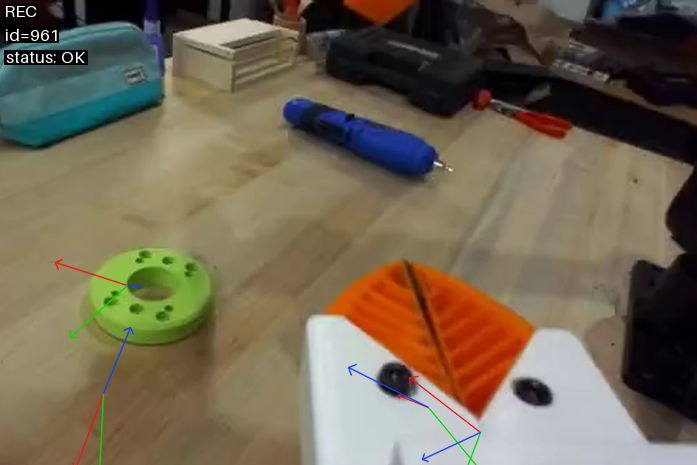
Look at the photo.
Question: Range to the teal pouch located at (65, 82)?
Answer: 22 inches.

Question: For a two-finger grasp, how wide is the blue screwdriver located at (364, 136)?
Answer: About 2 inches, judging by the image.

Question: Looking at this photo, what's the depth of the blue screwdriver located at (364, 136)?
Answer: That's 25 inches.

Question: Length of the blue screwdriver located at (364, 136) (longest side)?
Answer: Somewhere around 8 inches.

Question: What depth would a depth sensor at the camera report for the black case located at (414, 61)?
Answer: Around 32 inches.

